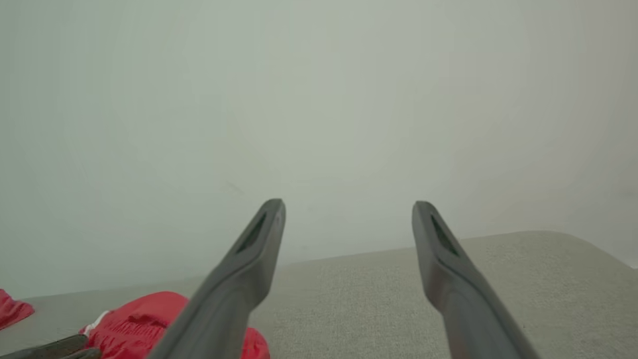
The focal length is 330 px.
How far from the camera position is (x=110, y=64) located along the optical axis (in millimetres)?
715

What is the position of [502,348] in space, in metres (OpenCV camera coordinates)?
(0.036, 0.033, 0.059)

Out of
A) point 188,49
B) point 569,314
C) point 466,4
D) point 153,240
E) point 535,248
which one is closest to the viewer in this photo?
point 569,314

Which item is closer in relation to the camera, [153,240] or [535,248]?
[535,248]

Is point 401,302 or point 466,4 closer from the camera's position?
point 401,302

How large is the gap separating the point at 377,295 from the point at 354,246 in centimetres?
38.3

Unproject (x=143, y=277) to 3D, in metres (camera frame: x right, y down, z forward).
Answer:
(-0.421, 0.238, 0.818)

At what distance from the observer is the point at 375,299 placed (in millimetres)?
358

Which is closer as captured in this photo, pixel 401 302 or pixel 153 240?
pixel 401 302

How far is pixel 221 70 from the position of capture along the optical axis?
27.30 inches

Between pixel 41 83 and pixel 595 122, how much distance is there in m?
1.178

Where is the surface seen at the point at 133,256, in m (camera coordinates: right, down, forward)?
(-0.437, 0.182, 0.809)

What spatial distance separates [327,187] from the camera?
723 millimetres

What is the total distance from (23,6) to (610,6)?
46.07 inches

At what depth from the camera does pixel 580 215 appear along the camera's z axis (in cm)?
68.3

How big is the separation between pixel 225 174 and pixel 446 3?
573 mm

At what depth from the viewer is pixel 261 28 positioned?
66.8 cm

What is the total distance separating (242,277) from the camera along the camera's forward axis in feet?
0.279

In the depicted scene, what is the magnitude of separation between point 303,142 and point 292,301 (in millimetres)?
391

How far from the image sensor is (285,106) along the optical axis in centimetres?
69.4

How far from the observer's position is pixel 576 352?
0.237 meters

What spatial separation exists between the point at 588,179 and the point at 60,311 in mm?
1009

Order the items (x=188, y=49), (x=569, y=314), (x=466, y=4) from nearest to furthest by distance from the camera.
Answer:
(x=569, y=314) < (x=466, y=4) < (x=188, y=49)
